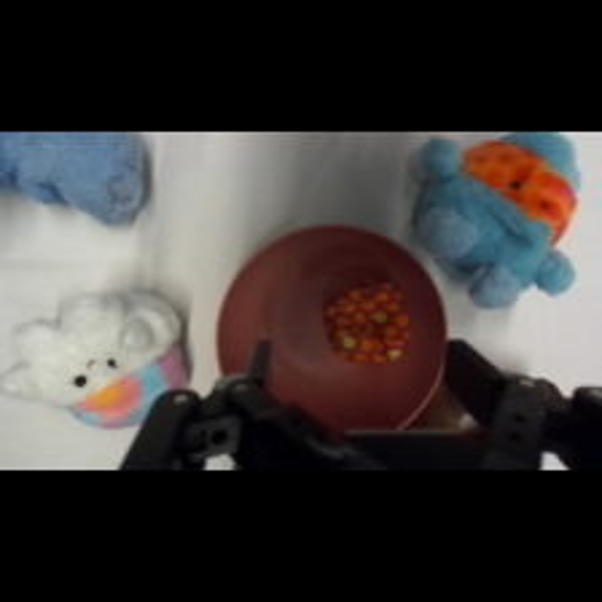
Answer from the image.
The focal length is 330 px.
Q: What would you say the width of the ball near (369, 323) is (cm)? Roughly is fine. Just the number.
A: 7
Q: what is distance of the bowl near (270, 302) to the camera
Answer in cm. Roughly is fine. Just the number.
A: 29
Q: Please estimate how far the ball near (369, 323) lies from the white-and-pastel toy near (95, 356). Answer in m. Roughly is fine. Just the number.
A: 0.22
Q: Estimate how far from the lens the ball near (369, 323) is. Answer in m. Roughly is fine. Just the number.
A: 0.29
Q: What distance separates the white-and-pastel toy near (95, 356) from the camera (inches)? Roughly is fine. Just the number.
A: 10
